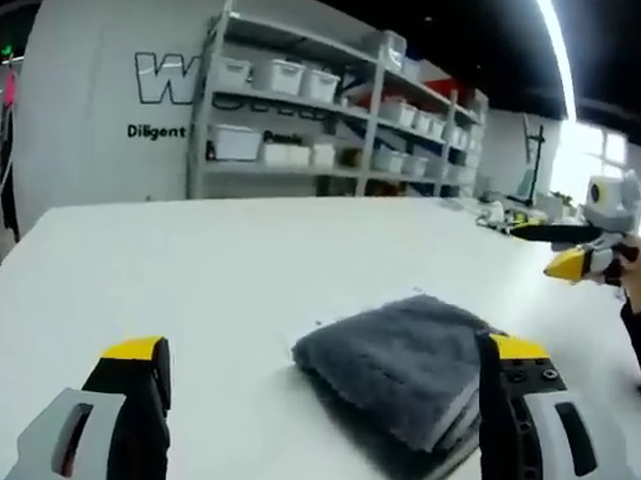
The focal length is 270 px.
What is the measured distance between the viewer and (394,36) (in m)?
2.151

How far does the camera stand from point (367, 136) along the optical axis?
2393 millimetres

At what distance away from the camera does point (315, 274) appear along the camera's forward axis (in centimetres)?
45.2

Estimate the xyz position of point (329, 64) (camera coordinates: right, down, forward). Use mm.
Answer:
(98, -1900, 2498)

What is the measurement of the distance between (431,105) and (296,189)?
7.632 ft

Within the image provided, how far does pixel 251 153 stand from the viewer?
84.25 inches

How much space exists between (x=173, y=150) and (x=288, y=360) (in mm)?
2363

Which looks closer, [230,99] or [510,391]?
[510,391]

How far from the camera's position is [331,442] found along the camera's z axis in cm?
17.7

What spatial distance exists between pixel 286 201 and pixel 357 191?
1.832m

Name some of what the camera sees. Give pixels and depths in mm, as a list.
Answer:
- folded grey towel [399,359]: 190 mm
- white table [226,261]: 442 mm

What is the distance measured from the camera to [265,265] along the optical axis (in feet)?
1.483

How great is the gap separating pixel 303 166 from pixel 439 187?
204.9 centimetres

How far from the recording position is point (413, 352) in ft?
0.686

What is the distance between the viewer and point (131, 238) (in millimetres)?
442

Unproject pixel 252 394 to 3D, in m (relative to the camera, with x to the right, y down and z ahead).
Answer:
(-0.061, 0.142, 0.214)

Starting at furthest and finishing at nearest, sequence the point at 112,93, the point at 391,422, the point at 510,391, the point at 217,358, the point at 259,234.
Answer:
the point at 112,93, the point at 259,234, the point at 217,358, the point at 391,422, the point at 510,391

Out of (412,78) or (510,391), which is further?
(412,78)
